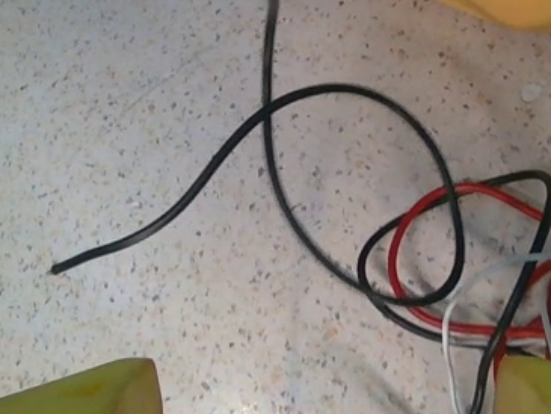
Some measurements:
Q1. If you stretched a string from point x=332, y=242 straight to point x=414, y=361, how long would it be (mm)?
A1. 56

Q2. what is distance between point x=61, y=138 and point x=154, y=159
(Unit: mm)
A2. 71

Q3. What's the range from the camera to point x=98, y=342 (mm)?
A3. 282

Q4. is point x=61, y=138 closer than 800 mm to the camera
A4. yes

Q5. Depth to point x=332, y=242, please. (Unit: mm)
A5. 238

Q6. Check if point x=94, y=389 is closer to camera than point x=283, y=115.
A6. yes

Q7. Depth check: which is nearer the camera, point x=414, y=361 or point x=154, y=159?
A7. point x=414, y=361

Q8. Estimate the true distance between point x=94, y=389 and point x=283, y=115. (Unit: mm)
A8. 195

